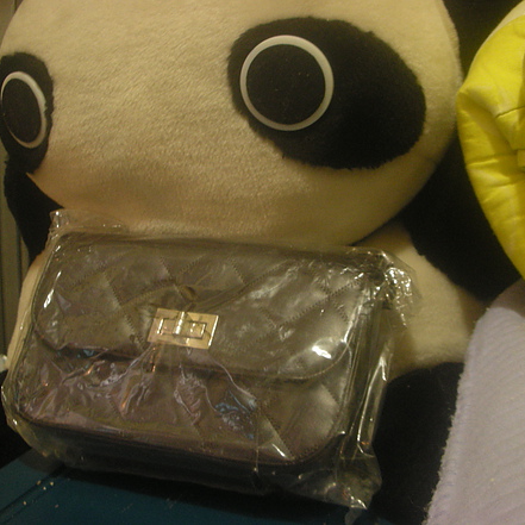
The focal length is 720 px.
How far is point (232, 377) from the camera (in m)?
0.426
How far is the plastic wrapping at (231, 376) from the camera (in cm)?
46.0
